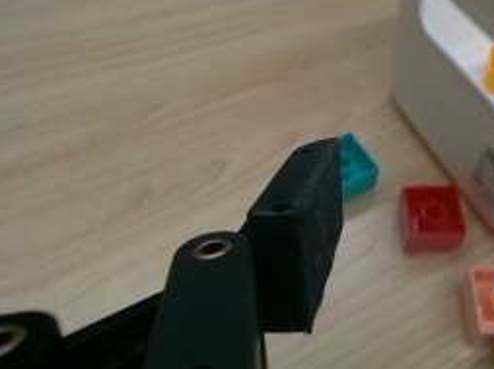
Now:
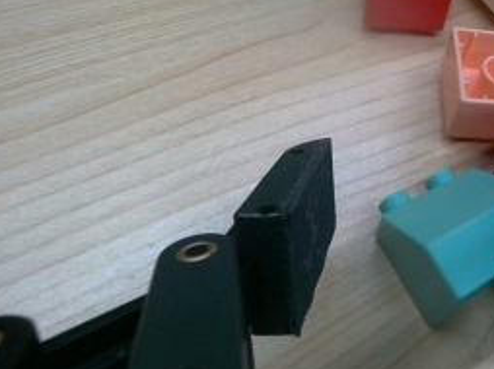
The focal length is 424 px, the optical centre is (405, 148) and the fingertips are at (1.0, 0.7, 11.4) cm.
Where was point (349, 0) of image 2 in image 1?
[390, 224]
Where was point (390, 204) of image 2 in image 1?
out of view
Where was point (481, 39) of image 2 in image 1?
[488, 275]
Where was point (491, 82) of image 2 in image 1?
out of view
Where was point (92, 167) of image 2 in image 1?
out of view
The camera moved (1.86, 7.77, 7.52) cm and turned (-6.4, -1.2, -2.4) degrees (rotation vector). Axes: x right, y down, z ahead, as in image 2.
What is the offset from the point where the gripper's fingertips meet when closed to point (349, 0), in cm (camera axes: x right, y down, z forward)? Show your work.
Match in image 1: (390, 224)
Lens distortion: small
Without the rotation = (390, 224) rotated by (6.4, 1.2, 2.4) degrees = (397, 175)
Parallax in y = 175 - 0 = 175 px
Pixels from centre = 175 - 148 = 27 px
Depth = (focal length * move down - pixels from centre * move ahead) / parallax = (424 * 7.77 - 27 * 7.52) / 175 = (3294.48 - 203.04) / 175 = 3091.44 / 175 = 17.7 cm
Right of the camera = (x - centre x) * depth / focal length = (349 - 405) * 17.7 / 424 = -2.3 cm
Down from the camera = (y - centre y) * depth / focal length = (0 - 148) * 17.7 / 424 = -6.2 cm
From the fingertips = (right, down, depth) - fingertips = (-2.3, -6.2, 17.7) - (1.0, 0.7, 11.4) = (-3.3, -6.9, 6.3) cm
If I closed now, would that point be between the fingertips? no
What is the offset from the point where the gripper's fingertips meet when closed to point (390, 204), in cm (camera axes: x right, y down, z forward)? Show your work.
Match in image 1: out of view, so can't triangulate
Depth by eye ~ 11.3 cm
Right of the camera = (x - centre x) * depth / focal length = (390 - 405) * 11.3 / 424 = -0.4 cm
Down from the camera = (y - centre y) * depth / focal length = (204 - 148) * 11.3 / 424 = 1.5 cm
From the fingertips = (right, down, depth) - fingertips = (-0.4, 1.5, 11.3) - (1.0, 0.7, 11.4) = (-1.4, 0.8, -0.1) cm
If I closed now, would that point be between the fingertips? yes
